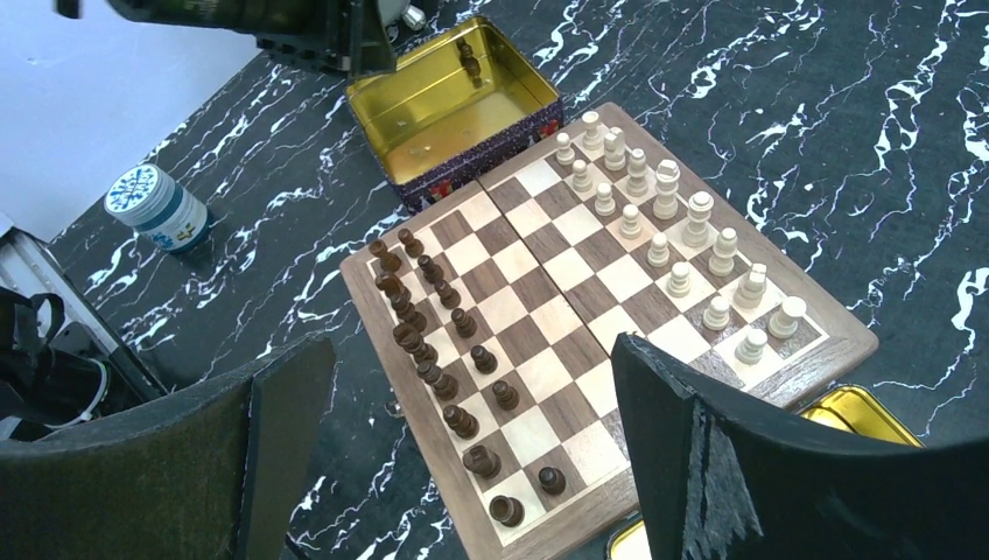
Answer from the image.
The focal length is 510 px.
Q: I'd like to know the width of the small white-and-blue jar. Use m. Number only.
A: 0.061
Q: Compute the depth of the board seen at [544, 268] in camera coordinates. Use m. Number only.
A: 0.389
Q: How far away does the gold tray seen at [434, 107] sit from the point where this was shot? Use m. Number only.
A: 0.540
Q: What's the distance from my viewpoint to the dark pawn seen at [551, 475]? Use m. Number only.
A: 0.293
